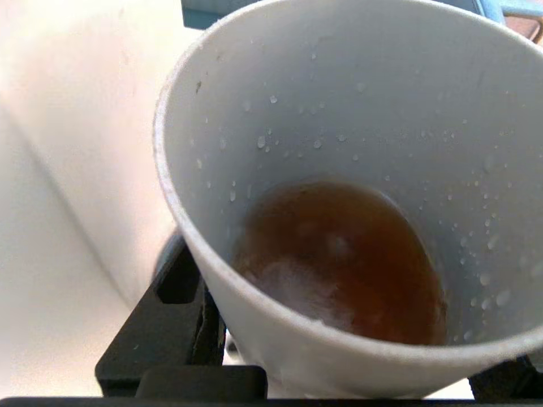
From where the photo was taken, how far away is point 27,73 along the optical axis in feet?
0.23

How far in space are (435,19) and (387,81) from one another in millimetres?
18

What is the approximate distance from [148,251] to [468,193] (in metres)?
0.12

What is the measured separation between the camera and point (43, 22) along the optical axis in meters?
0.07

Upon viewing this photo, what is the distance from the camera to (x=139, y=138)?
0.12 m

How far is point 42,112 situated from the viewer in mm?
75

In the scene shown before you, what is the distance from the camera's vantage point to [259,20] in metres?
0.08

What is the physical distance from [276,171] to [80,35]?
0.206ft

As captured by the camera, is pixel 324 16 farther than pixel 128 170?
No

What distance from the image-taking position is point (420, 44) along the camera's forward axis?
8.4 cm

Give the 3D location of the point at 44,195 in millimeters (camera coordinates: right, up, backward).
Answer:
(-48, 2, -83)

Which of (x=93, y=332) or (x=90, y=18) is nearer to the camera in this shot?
(x=90, y=18)

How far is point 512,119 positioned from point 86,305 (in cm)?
12.5

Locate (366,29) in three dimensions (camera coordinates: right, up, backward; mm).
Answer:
(23, 42, -87)

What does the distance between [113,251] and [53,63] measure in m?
0.06

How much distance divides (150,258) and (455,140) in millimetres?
122

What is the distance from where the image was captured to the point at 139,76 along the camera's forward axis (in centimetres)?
11.5

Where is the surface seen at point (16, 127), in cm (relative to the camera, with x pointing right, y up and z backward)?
(-4.6, 1.4, -7.0)

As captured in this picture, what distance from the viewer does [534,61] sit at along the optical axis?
6.8 cm

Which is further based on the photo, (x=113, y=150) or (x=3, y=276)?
(x=113, y=150)

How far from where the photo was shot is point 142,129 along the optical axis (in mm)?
123
